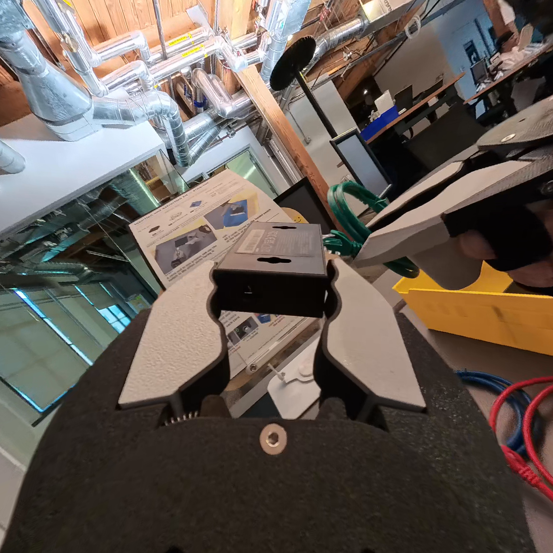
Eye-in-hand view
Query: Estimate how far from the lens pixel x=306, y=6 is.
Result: approx. 92.6 inches
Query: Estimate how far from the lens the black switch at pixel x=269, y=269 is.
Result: approx. 4.3 inches
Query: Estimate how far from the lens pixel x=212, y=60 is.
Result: approx. 115.7 inches
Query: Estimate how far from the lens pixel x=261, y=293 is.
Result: approx. 4.3 inches
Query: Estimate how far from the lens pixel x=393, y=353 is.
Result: approx. 2.9 inches
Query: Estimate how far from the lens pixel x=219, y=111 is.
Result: approx. 115.3 inches
